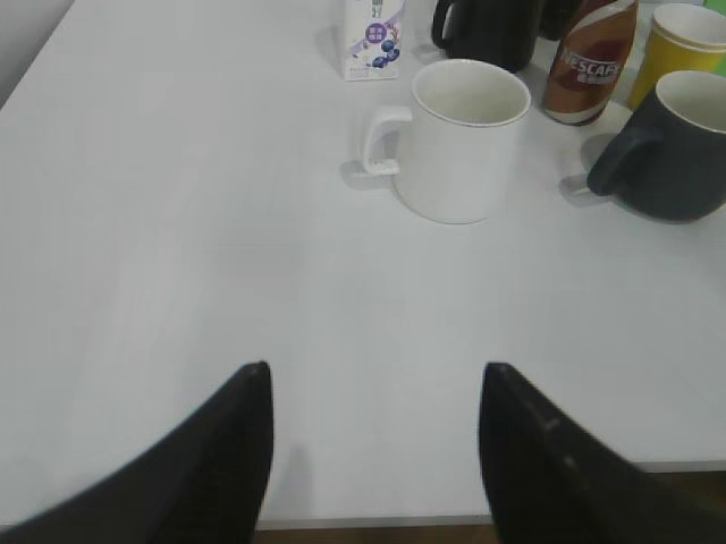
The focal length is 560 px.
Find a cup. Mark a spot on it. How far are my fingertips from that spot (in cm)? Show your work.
Where the fingertips would meet: at (376, 417), depth ≈ 12.0 cm
Cup: at (462, 124), depth ≈ 35.7 cm
Ahead = object depth − fingertip depth = 35.7 − 12.0 = 23.7 cm
Right of the fingertips ≈ 6.0 cm
Down from the fingertips ≈ -11.7 cm
Distance = √(ahead² + right² + down²) = √(23.7² + 6.0² + (-11.7)²) = 27.1 cm
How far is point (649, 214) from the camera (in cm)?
42.4
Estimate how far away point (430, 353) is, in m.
0.34
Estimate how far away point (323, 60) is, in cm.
55.9
